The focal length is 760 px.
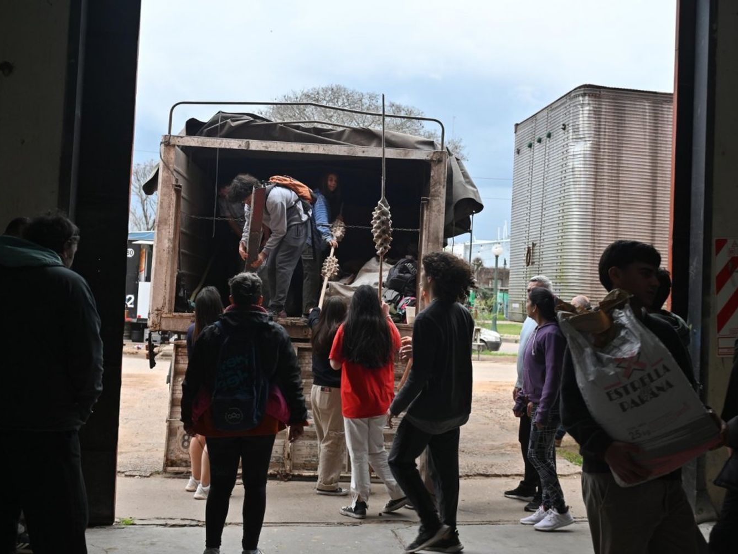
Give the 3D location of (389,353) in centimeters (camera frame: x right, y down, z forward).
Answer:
(16, 58, 580)

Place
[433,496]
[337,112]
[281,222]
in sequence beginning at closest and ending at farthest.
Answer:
[433,496] → [281,222] → [337,112]

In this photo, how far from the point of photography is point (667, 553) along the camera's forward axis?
8.85 ft

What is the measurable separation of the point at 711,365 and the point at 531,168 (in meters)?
7.01

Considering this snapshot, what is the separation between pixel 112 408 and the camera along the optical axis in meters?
4.83

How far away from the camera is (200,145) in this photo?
7.30m

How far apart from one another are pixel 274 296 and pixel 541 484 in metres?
3.04

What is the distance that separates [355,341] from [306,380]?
56.5 inches

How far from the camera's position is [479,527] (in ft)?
17.6

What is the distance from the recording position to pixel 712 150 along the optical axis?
17.4 feet

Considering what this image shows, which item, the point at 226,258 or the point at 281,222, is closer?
the point at 281,222

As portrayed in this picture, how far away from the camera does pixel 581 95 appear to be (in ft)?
34.0

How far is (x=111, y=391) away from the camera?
15.8 ft

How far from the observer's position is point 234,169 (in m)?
8.78

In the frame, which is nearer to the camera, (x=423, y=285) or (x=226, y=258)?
(x=423, y=285)

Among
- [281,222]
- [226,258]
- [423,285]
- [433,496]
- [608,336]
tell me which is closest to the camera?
[608,336]

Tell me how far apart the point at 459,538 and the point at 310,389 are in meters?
2.43

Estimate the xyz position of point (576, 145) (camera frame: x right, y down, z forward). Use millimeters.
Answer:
(2836, -1789, 10395)

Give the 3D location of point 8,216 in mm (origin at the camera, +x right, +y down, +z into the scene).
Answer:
(-2167, -361, 4631)

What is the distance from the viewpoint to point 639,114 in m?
10.4

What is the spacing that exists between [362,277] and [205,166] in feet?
7.08

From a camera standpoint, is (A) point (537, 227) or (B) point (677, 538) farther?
(A) point (537, 227)

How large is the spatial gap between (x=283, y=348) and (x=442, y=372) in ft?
3.38
